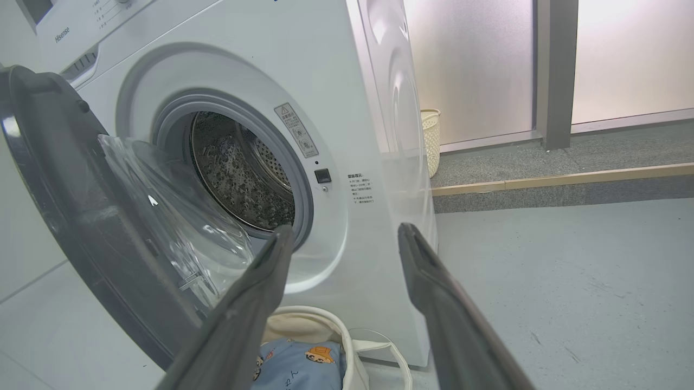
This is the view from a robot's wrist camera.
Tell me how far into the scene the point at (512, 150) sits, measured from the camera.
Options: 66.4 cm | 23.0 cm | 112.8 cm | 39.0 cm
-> 112.8 cm
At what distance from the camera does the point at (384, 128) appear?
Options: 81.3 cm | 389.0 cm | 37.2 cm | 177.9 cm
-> 37.2 cm
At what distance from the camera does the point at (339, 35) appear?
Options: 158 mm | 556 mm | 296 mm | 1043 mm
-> 296 mm
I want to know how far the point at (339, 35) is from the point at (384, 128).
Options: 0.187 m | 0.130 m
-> 0.130 m
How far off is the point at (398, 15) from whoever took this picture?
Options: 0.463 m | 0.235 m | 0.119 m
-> 0.463 m
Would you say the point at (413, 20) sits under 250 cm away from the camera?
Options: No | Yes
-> Yes
